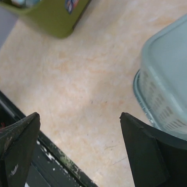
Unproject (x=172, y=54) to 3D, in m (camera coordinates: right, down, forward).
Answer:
(0.108, -0.053, 0.216)

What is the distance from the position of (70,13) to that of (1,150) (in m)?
0.47

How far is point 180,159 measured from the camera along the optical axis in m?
0.06

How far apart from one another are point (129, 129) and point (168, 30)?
0.556 feet

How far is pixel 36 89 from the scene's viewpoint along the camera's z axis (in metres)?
0.52

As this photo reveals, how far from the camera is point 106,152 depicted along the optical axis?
387 mm

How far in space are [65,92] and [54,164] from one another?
0.699 ft

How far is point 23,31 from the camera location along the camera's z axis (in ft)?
2.01

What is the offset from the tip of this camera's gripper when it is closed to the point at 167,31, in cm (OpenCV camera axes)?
(11.8, -11.0, 7.4)

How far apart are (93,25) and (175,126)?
1.258 feet

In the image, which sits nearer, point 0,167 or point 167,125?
point 0,167

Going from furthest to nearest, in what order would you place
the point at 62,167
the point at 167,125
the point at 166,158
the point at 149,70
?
the point at 62,167 → the point at 167,125 → the point at 149,70 → the point at 166,158

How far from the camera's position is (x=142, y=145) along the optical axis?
0.10m

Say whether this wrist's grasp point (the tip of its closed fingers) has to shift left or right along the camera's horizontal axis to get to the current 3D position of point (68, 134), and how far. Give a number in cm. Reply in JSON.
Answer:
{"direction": "left", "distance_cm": 6.1}

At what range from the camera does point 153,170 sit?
0.09 metres

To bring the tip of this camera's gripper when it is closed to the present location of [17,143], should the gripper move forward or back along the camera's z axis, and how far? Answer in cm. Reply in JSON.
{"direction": "back", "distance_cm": 5.5}

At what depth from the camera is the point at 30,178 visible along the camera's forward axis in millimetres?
436

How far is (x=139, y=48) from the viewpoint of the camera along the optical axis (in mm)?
419

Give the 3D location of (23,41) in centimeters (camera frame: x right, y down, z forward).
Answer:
(-28.2, -21.0, 59.9)

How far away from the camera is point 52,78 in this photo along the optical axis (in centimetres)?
50.4

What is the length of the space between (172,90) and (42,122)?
39.3 centimetres

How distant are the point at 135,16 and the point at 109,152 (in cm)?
38.5

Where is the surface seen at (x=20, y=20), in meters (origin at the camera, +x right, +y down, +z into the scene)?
(-0.314, -0.313, 0.637)

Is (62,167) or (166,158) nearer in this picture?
(166,158)

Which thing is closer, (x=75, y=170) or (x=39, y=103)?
(x=75, y=170)

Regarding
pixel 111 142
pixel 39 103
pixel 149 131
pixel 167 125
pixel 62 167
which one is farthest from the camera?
pixel 39 103

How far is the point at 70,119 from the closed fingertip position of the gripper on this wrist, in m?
0.31
